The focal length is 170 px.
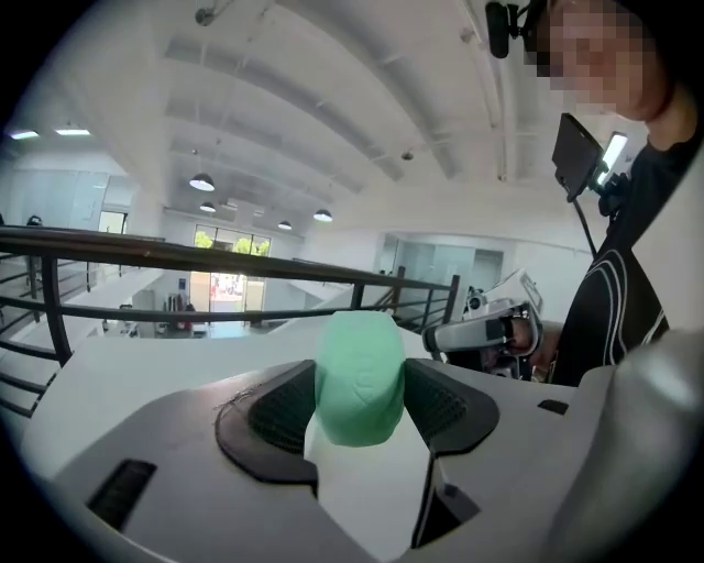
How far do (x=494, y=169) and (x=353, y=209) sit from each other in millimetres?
3925

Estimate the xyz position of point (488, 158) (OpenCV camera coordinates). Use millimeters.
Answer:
(2422, -2190, 2104)

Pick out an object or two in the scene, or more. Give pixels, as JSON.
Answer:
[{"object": "soap", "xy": [359, 376]}]

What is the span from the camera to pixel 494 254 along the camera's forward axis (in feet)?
12.94

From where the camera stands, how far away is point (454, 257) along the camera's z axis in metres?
4.57

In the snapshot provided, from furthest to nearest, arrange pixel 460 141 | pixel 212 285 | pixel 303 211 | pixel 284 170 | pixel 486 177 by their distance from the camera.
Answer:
pixel 303 211
pixel 212 285
pixel 284 170
pixel 486 177
pixel 460 141

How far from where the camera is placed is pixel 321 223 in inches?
245.79

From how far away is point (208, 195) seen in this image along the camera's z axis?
4.28 meters

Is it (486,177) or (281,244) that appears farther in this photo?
(281,244)

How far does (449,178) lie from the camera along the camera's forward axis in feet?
9.92

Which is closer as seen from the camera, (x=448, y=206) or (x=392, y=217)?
(x=448, y=206)

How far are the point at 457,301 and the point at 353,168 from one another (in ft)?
15.34

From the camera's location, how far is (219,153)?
113.66 inches

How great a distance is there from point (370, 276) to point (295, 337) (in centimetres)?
57.8

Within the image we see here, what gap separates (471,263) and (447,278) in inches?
33.37

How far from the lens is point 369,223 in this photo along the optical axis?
4.68 m

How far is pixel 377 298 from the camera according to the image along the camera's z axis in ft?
11.81

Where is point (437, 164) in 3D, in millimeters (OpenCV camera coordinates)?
(1596, -2239, 2641)
